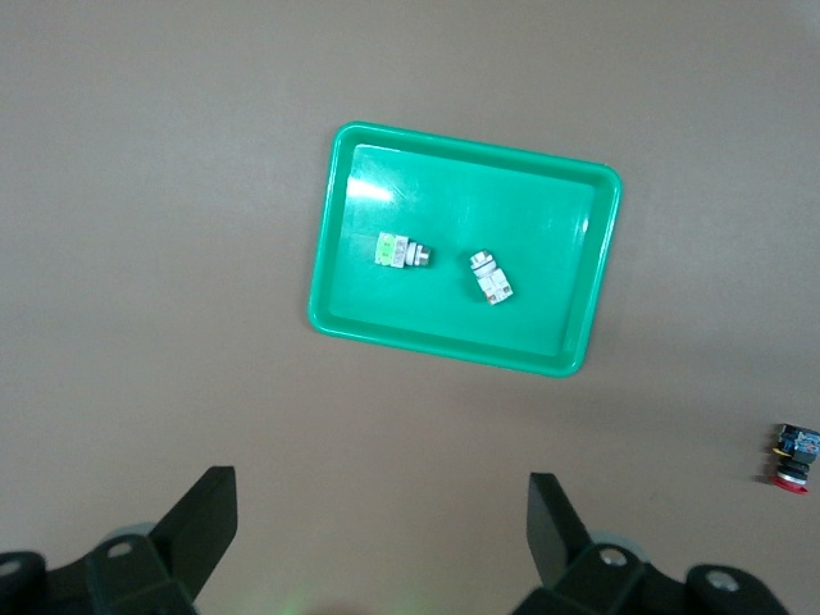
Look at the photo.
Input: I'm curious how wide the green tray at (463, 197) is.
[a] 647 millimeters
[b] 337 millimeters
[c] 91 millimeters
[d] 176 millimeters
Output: [b] 337 millimeters
